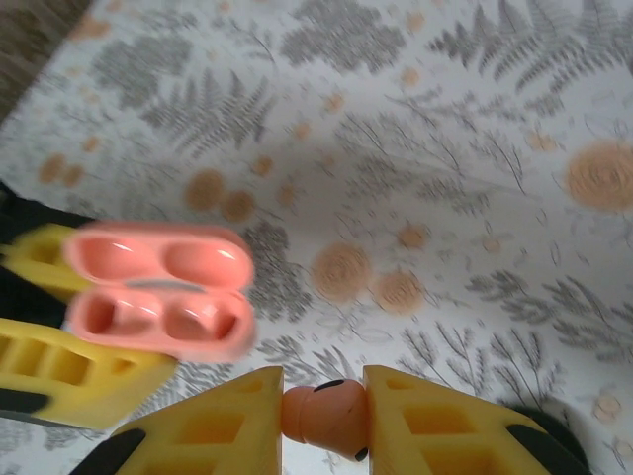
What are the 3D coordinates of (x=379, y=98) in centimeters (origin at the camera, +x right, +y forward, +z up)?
(4.7, 30.5, 11.0)

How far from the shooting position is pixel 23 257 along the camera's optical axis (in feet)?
0.432

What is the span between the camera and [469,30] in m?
0.299

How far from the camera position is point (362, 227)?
271 millimetres

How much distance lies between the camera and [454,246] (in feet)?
0.803

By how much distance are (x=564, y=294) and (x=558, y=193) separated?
2.48 inches

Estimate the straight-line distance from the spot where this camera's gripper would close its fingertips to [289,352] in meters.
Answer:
0.170

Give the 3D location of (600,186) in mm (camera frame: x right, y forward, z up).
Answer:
(168, 228, 30)

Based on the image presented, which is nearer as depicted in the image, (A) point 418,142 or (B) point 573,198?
(B) point 573,198

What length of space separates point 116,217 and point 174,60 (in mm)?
184

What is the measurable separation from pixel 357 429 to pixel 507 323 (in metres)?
0.170

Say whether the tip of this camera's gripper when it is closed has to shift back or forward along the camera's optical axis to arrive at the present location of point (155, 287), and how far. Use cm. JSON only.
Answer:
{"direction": "forward", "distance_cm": 3.6}

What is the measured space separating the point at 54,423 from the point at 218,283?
64mm

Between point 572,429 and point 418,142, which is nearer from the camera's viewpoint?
point 572,429

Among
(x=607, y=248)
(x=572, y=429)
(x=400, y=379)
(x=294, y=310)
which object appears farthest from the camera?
(x=294, y=310)

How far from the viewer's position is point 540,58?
0.271 metres

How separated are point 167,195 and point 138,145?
0.079 m

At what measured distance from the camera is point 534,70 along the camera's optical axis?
10.58 inches

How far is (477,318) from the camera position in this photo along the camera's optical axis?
0.741 ft

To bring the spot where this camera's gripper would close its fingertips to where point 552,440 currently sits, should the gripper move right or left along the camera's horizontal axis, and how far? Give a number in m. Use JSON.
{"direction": "right", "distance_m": 0.035}

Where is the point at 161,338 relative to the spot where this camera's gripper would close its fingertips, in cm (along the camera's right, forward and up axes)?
(-5.2, 3.2, 0.3)

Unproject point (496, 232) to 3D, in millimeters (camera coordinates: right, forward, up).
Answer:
(110, 239, 3)

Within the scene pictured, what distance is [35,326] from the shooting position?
12.2cm

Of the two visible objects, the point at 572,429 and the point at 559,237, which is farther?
the point at 559,237

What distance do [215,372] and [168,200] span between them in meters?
0.159

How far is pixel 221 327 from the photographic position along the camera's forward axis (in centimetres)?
13.0

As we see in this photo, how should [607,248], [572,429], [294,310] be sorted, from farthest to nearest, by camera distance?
[294,310] → [607,248] → [572,429]
